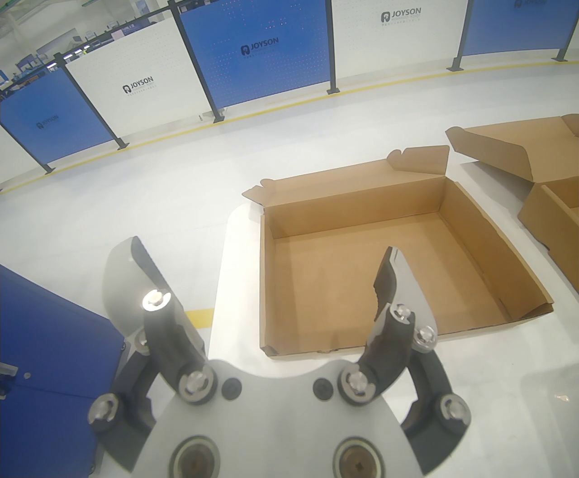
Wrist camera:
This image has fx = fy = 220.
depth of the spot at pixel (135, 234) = 169 cm.
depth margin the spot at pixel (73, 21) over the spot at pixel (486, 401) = 191 cm.
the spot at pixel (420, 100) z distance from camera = 208 cm.
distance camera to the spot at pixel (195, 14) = 197 cm.
